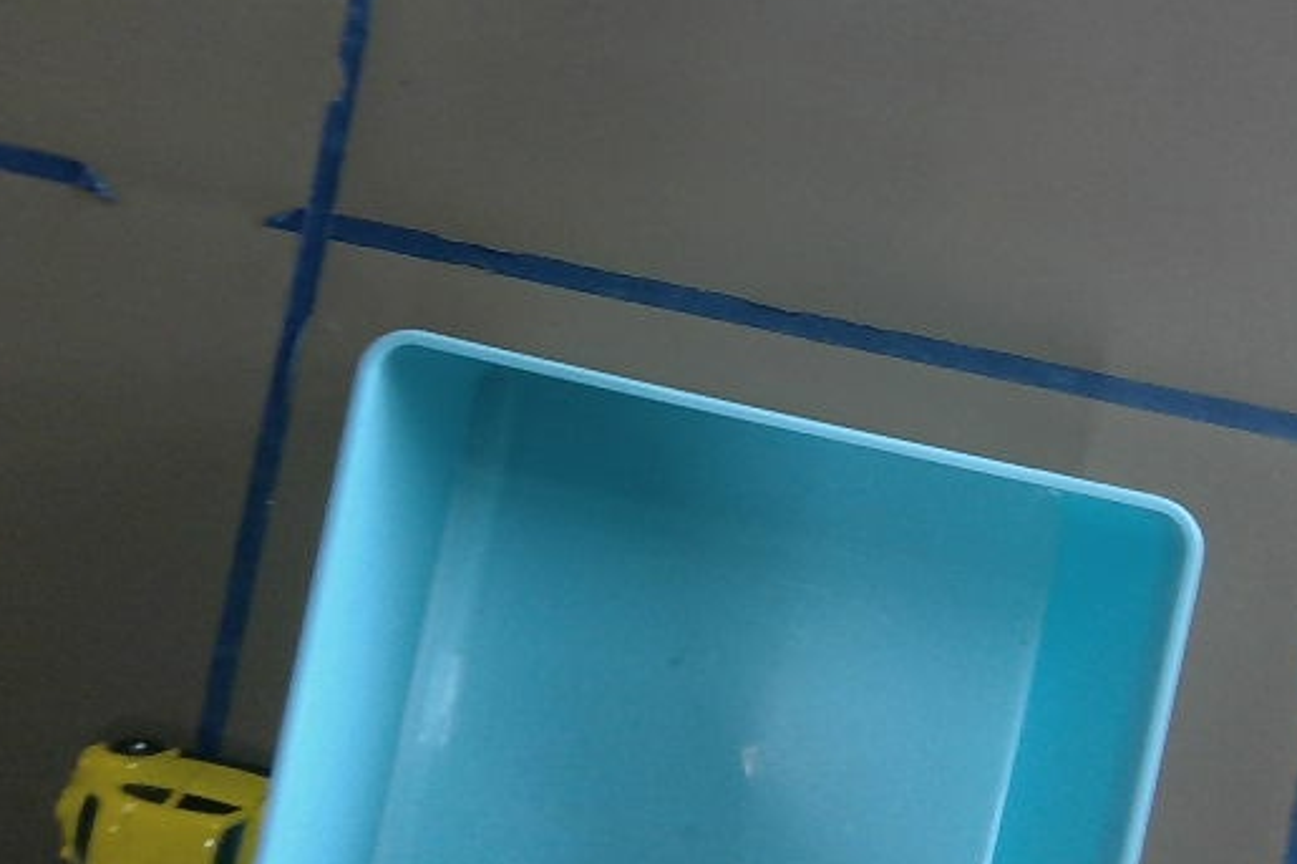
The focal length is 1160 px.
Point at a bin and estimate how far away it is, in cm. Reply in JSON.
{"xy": [716, 676], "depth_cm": 43.4}
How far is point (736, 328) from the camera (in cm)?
43.8
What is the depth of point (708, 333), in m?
0.438
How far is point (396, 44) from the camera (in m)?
0.439
